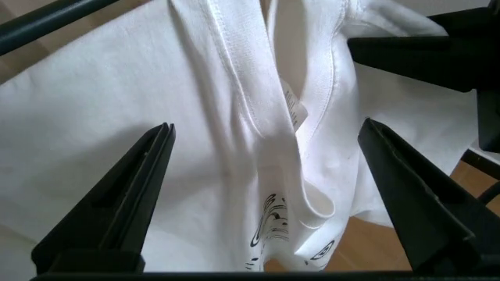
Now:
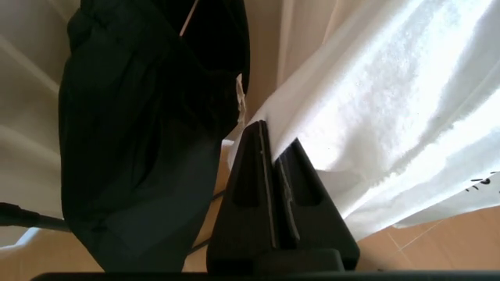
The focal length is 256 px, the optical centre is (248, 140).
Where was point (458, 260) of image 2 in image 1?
out of view
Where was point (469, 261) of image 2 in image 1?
out of view
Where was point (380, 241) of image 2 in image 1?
out of view
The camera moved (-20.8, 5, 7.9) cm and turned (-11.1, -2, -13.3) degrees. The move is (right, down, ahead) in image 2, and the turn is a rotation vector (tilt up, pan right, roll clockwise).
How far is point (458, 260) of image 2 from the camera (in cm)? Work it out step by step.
Match in image 1: out of view, so can't triangulate
Estimated depth ~ 101.5 cm
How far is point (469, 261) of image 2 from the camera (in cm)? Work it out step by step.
Match in image 1: out of view, so can't triangulate
Estimated depth ~ 100.8 cm
